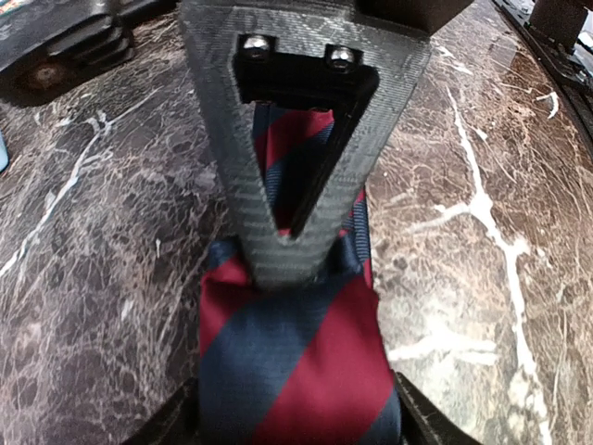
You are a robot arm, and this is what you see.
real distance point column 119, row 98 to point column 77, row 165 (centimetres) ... 6
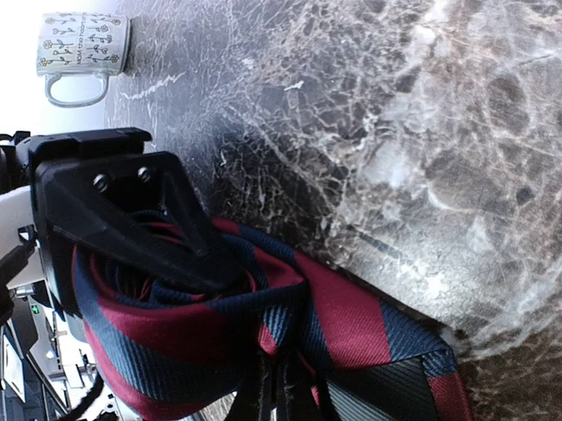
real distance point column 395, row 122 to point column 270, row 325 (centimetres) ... 6
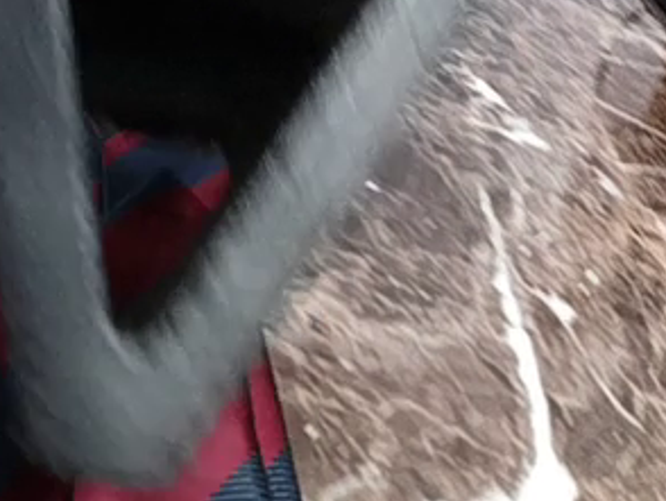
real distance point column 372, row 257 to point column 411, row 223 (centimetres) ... 2
